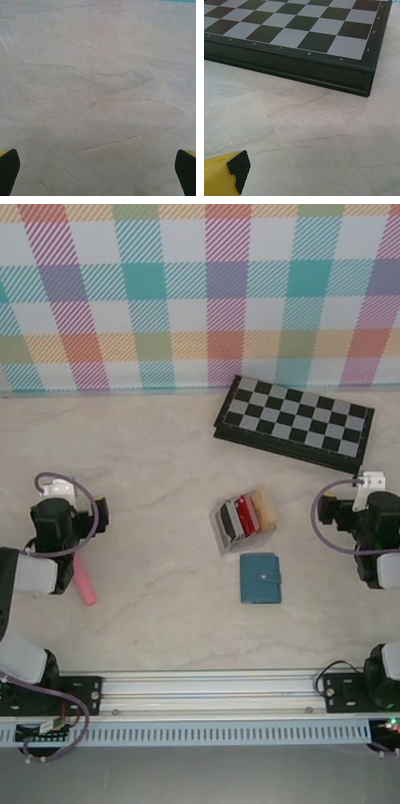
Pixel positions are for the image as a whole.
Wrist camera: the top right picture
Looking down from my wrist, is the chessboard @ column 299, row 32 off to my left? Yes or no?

yes

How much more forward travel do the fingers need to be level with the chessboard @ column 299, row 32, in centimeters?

17.0 cm

